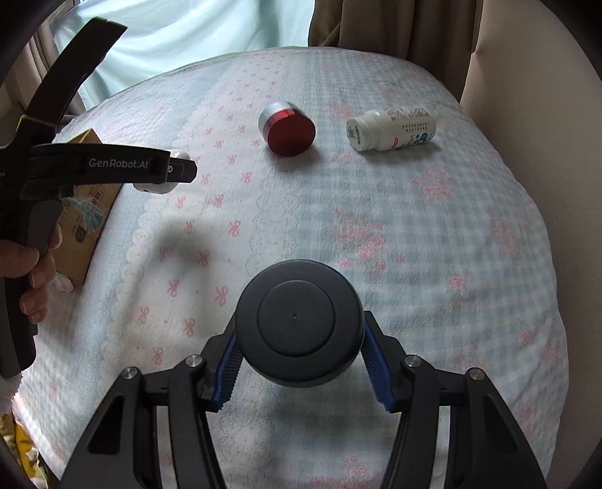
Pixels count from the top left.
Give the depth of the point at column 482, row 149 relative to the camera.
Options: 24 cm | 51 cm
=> 24 cm
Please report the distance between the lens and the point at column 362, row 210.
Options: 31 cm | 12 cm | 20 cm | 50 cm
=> 20 cm
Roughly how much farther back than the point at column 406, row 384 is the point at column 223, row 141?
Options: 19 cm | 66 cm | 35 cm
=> 19 cm
